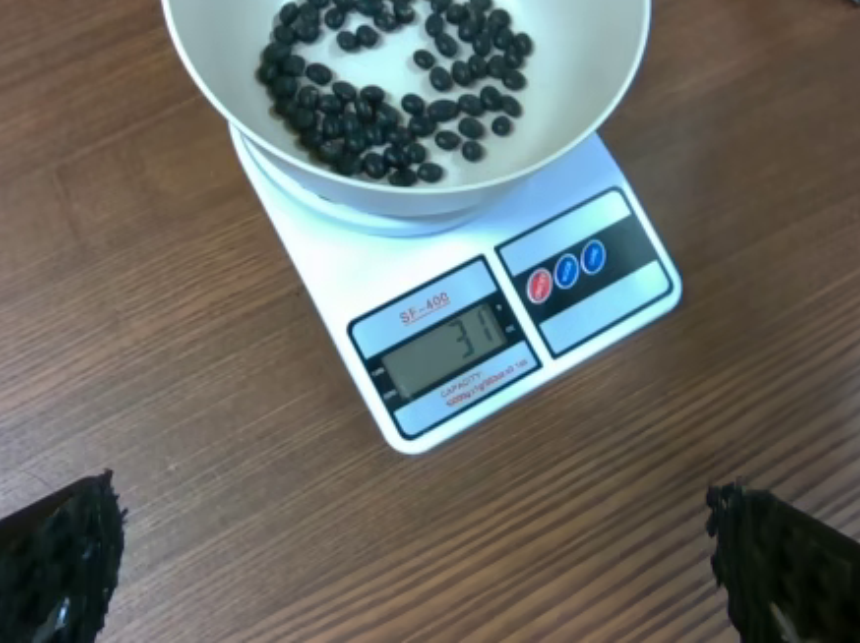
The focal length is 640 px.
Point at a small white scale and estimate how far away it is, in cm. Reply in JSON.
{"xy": [473, 299], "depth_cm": 27.6}
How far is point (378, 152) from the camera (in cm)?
26.5
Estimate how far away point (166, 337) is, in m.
0.280
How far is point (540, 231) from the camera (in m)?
0.285
